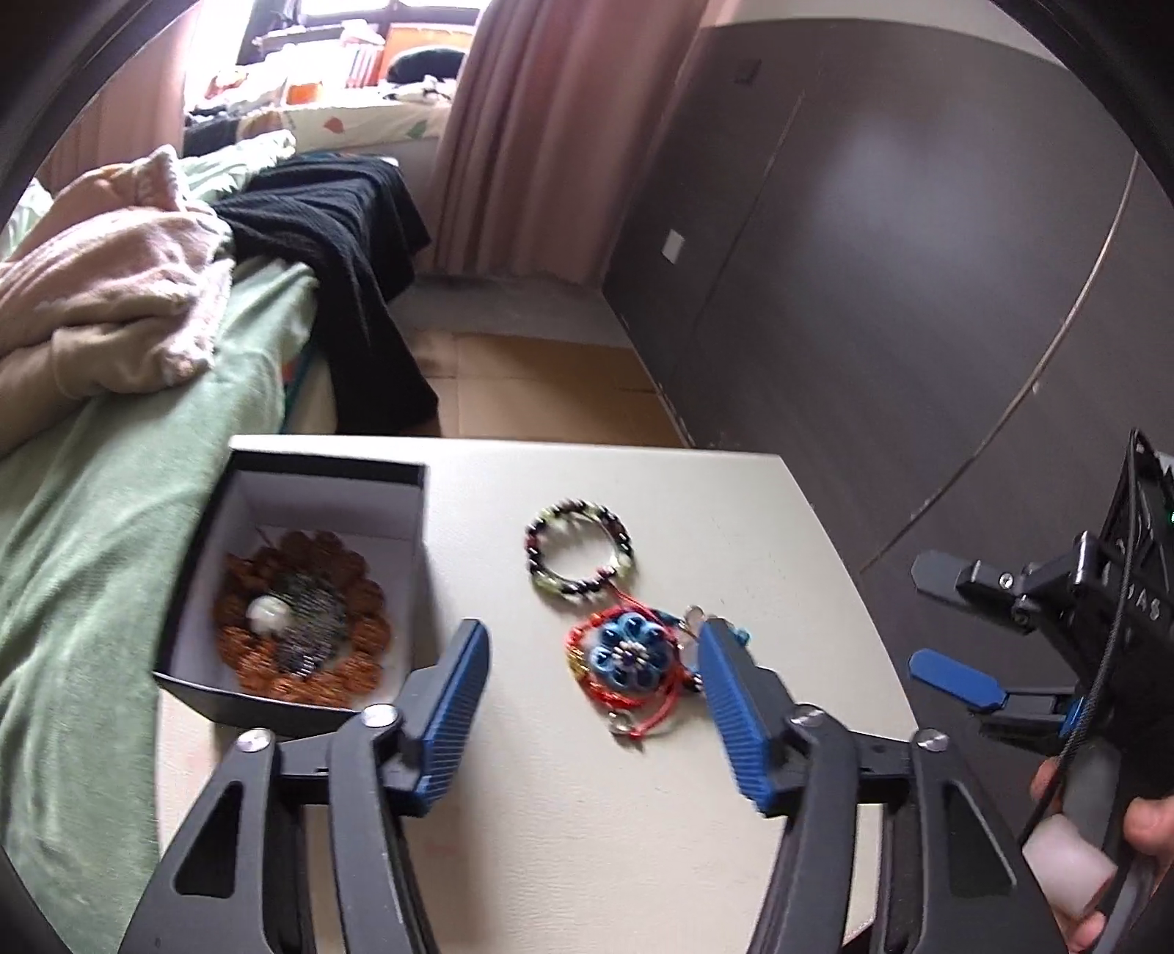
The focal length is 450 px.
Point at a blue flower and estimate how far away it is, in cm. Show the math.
Position in the image: (629, 657)
Edge pixels: (597, 637), (667, 672)
Apparent size = √((667 - 597)² + (672 - 637)²) = 78 px
True size ≈ 3.8 cm
Depth = focal length · true size / apparent size = 450 · 3.8 / 78 = 21.9 cm
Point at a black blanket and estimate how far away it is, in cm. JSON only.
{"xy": [344, 216], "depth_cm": 52.5}
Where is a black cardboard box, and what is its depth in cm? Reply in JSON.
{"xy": [373, 501], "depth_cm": 19.6}
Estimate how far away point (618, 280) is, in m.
1.442
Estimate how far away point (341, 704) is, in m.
0.145
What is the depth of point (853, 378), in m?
0.630
